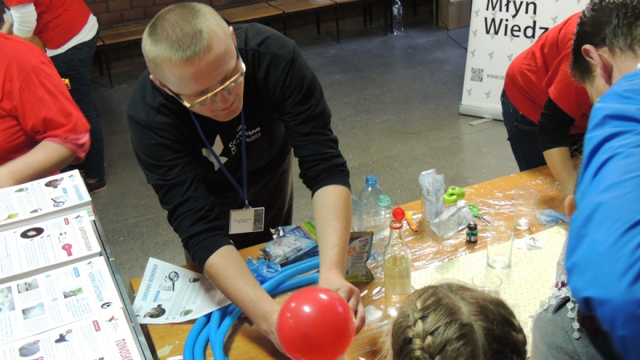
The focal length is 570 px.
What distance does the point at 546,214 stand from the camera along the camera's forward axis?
182 centimetres

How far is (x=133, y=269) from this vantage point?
3.09 metres

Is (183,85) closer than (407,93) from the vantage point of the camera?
Yes

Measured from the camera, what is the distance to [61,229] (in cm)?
140

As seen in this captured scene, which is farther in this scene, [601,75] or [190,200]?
[190,200]

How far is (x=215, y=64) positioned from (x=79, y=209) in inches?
20.6

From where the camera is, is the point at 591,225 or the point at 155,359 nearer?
the point at 591,225

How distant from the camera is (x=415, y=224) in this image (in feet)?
6.02

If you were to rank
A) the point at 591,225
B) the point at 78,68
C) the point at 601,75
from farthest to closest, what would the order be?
the point at 78,68 → the point at 601,75 → the point at 591,225

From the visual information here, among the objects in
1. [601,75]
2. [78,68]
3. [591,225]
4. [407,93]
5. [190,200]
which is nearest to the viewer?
[591,225]

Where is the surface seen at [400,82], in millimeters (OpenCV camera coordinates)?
(720, -875, 5141)

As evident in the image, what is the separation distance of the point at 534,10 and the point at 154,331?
3332mm

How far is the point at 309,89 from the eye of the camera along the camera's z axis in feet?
5.35

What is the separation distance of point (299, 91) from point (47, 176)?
36.6 inches

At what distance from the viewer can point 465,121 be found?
14.3 ft

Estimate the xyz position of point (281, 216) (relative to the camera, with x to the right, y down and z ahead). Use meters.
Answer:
(-0.15, 0.14, 2.21)

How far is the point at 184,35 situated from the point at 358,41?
516 cm

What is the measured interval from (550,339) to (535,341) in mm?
72

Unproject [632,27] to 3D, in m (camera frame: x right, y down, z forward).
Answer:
(0.65, -0.32, 1.19)

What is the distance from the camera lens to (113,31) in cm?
574

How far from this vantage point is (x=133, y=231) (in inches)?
135

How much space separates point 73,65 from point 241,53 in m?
2.64

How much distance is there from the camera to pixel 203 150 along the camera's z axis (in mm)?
1702
